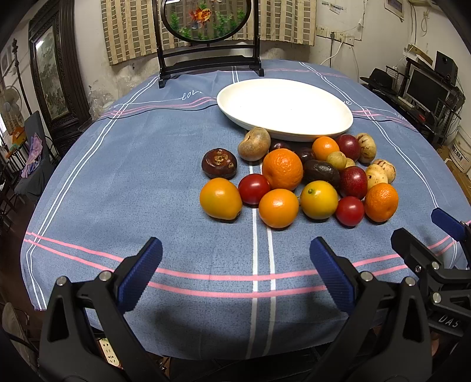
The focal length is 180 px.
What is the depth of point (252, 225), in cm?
16.9
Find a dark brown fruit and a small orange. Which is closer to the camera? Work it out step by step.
Dark brown fruit: at (220, 162), depth ~ 20.6 cm
Small orange: at (282, 169), depth ~ 17.2 cm
Compare the depths: 17.2 < 20.6
Closer: small orange
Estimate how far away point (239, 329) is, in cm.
9.9
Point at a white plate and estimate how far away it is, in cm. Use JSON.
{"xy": [300, 112], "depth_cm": 31.7}
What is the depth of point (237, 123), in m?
0.259
